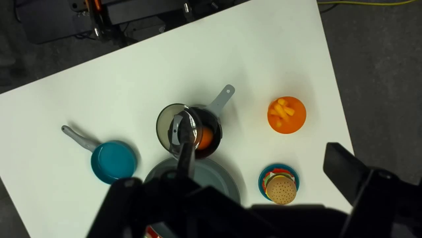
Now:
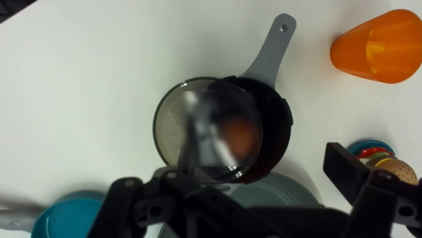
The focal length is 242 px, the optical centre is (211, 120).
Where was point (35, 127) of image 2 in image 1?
[108, 103]
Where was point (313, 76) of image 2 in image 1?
[255, 117]
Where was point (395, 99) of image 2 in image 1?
[306, 145]
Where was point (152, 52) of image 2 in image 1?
[171, 82]
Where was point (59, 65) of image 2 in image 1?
[127, 78]
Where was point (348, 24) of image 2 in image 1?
[283, 94]
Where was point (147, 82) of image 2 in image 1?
[165, 96]
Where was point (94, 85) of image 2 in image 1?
[140, 91]
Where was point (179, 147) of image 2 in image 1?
[165, 132]
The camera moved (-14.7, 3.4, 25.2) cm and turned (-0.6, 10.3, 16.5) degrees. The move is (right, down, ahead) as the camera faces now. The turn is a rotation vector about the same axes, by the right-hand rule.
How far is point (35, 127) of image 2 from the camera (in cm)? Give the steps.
In image 1: (108, 103)
Lens distortion: small
Without the rotation = (108, 103) rotated by (0.6, -10.3, -16.5) degrees = (51, 138)
Disparity in x = 51 − 35 = 16 px
Pixels from centre = 51 − 211 = -160 px
Depth = (focal length × move right − pixels from centre × move ahead) ÷ disparity = (242 × (-14.7) − (-160) × 25.2) ÷ 16 = (-3557.4 − (-4032)) ÷ 16 = 474.6 ÷ 16 = 29.7 cm
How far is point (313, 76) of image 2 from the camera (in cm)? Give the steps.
In image 1: (255, 117)
Lens distortion: small
Without the rotation = (255, 117) rotated by (0.6, -10.3, -16.5) degrees = (209, 109)
Disparity in x = 209 − 313 = -104 px
Pixels from centre = 209 − 211 = -2 px
Depth = (focal length × move right − pixels from centre × move ahead) ÷ disparity = (242 × (-14.7) − (-2) × 25.2) ÷ (-104) = (-3557.4 − (-50.4)) ÷ (-104) = -3507 ÷ (-104) = 33.7 cm
